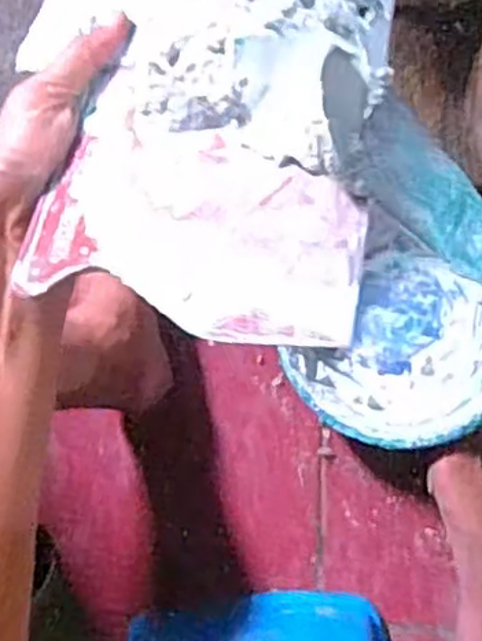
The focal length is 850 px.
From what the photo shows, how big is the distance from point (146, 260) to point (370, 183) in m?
0.085

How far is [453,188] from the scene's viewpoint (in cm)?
31.6

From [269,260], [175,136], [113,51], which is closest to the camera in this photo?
[269,260]

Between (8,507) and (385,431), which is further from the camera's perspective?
(385,431)

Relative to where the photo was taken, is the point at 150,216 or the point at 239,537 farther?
the point at 239,537

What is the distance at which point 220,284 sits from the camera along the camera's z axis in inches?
11.56

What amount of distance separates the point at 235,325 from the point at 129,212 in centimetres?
7.0

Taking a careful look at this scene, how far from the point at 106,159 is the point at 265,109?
7.3 cm

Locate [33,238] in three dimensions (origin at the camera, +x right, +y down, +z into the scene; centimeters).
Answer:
(-8.4, -3.4, 34.8)

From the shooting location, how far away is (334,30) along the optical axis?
0.972ft

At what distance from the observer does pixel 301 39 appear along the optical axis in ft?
0.971

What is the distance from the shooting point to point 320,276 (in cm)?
28.1

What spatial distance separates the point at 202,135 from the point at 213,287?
6.5 cm

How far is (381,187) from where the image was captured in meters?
0.289

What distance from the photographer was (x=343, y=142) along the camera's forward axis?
280 millimetres

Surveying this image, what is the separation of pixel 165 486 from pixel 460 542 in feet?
0.811

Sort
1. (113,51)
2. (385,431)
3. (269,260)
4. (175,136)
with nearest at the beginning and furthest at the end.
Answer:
(269,260)
(175,136)
(113,51)
(385,431)

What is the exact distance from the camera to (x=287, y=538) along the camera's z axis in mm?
736

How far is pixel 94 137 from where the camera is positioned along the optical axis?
1.154ft

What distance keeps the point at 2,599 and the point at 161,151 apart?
0.621 ft

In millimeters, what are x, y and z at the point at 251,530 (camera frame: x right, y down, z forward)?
(10, 175, 737)

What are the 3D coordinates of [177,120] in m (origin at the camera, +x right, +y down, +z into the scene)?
(-0.024, -0.077, 0.321)

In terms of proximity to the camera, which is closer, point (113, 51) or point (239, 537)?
point (113, 51)
